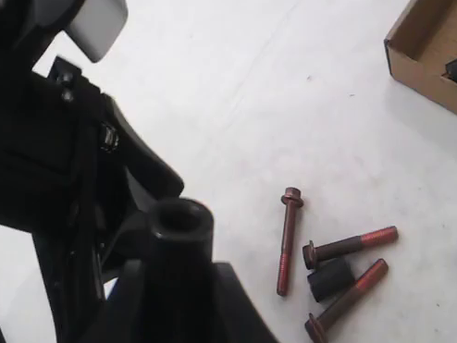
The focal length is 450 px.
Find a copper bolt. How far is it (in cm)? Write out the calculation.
Position in the image: (292, 200)
Edge pixels: (287, 293), (292, 188)
Span in pixels = sqrt((292 - 287)^2 + (293 - 188)^2) = 105 px
Real span ≈ 8.6 cm
Distance from the camera = focal length * real span / span in pixels = 450 * 8.6 / 105 = 36.9 cm
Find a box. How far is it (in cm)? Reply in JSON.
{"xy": [434, 32], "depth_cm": 38.6}
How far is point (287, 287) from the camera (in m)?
0.353
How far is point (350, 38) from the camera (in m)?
0.443
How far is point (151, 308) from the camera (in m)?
0.105
